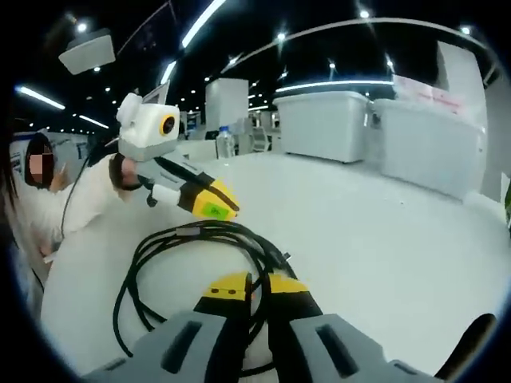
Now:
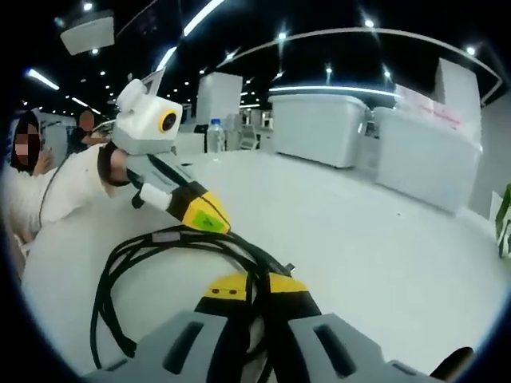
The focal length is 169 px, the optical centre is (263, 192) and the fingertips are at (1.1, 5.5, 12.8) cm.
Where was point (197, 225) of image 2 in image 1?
[205, 214]
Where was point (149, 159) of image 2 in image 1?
[157, 162]
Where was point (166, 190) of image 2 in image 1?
[174, 187]
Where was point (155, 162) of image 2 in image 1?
[162, 163]
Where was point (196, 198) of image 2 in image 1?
[203, 190]
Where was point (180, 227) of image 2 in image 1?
[198, 223]
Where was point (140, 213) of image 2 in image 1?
[155, 211]
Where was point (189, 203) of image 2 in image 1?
[196, 196]
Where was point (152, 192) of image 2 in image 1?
[162, 191]
